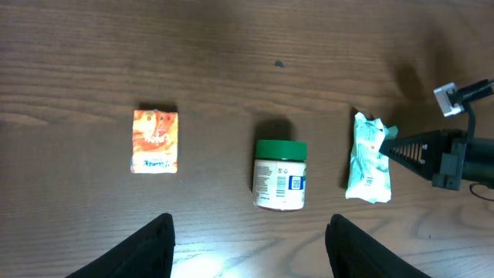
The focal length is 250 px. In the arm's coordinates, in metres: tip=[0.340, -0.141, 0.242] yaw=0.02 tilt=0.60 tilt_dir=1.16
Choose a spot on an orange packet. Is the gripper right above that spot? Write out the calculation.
Orange packet: at (155, 127)
Spot straight below the gripper: (196, 179)
Error right in the picture ≈ -0.053 m
Error up in the picture ≈ 0.064 m
Picture right, in the arm's axes = (cos(yaw), sin(yaw)) = (cos(0.02), sin(0.02)) = (1.000, 0.020)
Picture up, in the arm's axes = (-sin(yaw), cos(yaw)) = (-0.020, 1.000)
Move = error right × picture right + error up × picture up = -0.053 × (1.000, 0.020) + 0.064 × (-0.020, 1.000) = (-0.054, 0.063) m
Goal = tip + move = (0.340, -0.141) + (-0.054, 0.063) = (0.286, -0.078) m
Length of the move = √((-0.054)² + 0.063²) = 0.083 m
Lined up (within 0.02 m)? 0.083 ≥ 0.02, so no
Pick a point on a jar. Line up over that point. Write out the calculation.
Jar: at (279, 188)
Spot straight below the gripper: (196, 179)
Error right in the picture ≈ 0.090 m
Error up in the picture ≈ -0.008 m
Picture right, in the arm's axes = (cos(yaw), sin(yaw)) = (cos(0.02), sin(0.02)) = (1.000, 0.020)
Picture up, in the arm's axes = (-sin(yaw), cos(yaw)) = (-0.020, 1.000)
Move = error right × picture right + error up × picture up = 0.090 × (1.000, 0.020) + (-0.008) × (-0.020, 1.000) = (0.090, -0.006) m
Goal = tip + move = (0.340, -0.141) + (0.090, -0.006) = (0.430, -0.147) m
Length of the move = √(0.090² + (-0.006)²) = 0.090 m
Already lined up (within 0.02 m)? 0.090 ≥ 0.02, so no
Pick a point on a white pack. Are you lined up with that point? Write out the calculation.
White pack: at (369, 184)
Spot straight below the gripper: (196, 179)
Error right in the picture ≈ 0.254 m
Error up in the picture ≈ -0.009 m
Picture right, in the arm's axes = (cos(yaw), sin(yaw)) = (cos(0.02), sin(0.02)) = (1.000, 0.020)
Picture up, in the arm's axes = (-sin(yaw), cos(yaw)) = (-0.020, 1.000)
Move = error right × picture right + error up × picture up = 0.254 × (1.000, 0.020) + (-0.009) × (-0.020, 1.000) = (0.254, -0.004) m
Goal = tip + move = (0.340, -0.141) + (0.254, -0.004) = (0.594, -0.145) m
Length of the move = √(0.254² + (-0.004)²) = 0.254 m
Lined up (within 0.02 m)? 0.254 ≥ 0.02, so no
